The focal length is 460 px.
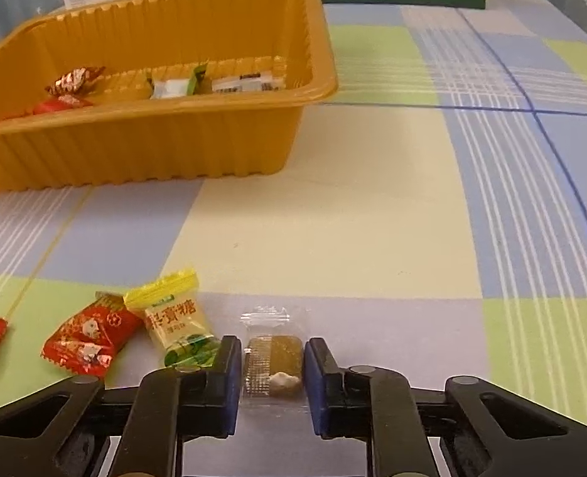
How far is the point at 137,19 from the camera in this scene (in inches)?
14.13

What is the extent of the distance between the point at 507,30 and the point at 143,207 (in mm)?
425

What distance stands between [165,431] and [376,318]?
0.135 m

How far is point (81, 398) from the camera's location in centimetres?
7.9

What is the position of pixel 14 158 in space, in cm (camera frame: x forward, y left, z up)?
(24.4, 16.7, 4.8)

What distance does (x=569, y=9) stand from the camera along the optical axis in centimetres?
64.2

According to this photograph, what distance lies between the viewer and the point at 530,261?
20.8 cm

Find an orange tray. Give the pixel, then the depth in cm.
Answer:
(147, 159), 25.1 cm

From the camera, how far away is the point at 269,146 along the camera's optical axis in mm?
245

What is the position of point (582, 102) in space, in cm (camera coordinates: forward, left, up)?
(31.8, -23.6, 10.9)

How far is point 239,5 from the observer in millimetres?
355

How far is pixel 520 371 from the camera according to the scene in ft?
0.547

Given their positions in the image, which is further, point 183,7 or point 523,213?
point 183,7

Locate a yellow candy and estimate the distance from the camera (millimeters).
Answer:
[176,319], 179 millimeters

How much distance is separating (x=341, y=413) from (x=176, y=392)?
0.035m

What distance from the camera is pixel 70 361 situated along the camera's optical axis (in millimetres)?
166

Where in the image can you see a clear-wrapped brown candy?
(272, 364)

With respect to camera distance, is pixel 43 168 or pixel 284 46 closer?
pixel 43 168

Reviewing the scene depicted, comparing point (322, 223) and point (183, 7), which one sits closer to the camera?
point (322, 223)

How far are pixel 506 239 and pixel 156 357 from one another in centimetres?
17.5
